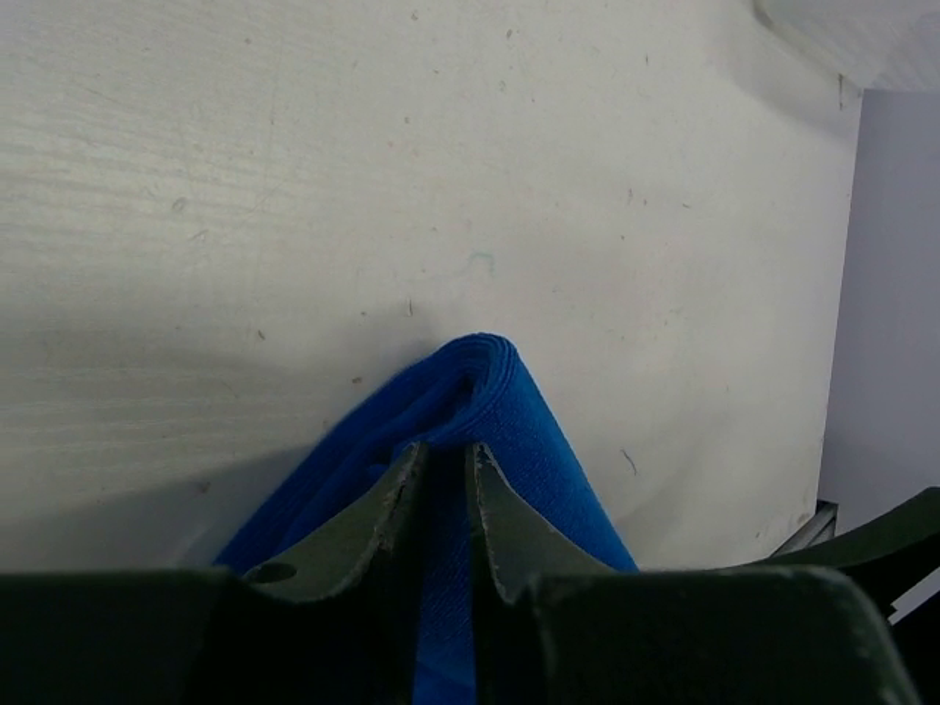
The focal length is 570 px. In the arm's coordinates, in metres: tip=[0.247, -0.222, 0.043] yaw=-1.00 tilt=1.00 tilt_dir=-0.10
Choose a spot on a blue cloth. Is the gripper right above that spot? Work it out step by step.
Blue cloth: pixel (472, 392)
Spot straight below the gripper: (443, 450)
Error right in the image ≈ 0.018 m
Error up in the image ≈ 0.012 m
Image right, in the arm's axes = (cos(yaw), sin(yaw)) = (cos(-1.00), sin(-1.00)) = (0.540, -0.841)
Image up, in the arm's axes = (-sin(yaw), cos(yaw)) = (0.841, 0.540)
Move = error right · image right + error up · image up = 0.018 · (0.540, -0.841) + 0.012 · (0.841, 0.540) = (0.020, -0.009) m
Goal = tip + move = (0.247, -0.222) + (0.020, -0.009) = (0.267, -0.231) m
Length of the move = √(0.020² + (-0.009)²) = 0.022 m
Lined up (within 0.02 m)? 0.022 ≥ 0.02, so no
